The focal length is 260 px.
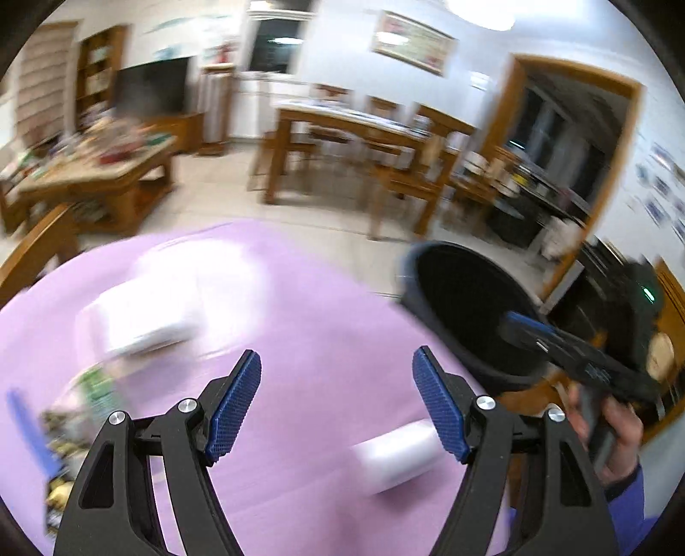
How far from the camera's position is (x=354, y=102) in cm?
272.7

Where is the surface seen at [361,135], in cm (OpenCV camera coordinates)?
(16.9, -103.2, 159.1)

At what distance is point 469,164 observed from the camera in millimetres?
2734

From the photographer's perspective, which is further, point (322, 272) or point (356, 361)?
point (322, 272)

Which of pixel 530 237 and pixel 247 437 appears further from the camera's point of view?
pixel 530 237

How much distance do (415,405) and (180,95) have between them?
345.9cm

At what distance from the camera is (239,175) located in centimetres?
221.4

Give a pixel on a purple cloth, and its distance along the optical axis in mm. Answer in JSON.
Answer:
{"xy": [300, 325], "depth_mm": 246}

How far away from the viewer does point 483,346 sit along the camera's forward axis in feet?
1.421

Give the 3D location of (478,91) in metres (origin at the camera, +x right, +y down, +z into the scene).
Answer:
(1.772, -2.455, 2.271)

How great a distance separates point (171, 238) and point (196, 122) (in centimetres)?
303.7

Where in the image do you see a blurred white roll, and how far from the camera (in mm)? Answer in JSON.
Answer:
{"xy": [397, 455], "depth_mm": 138}

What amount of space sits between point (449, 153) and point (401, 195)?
1.184m

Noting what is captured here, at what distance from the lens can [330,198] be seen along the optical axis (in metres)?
2.252

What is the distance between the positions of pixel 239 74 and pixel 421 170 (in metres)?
2.591

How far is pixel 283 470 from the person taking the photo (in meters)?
0.150

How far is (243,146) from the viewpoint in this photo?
2.897 m

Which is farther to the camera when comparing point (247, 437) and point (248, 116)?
point (248, 116)

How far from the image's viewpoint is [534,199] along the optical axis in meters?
2.381
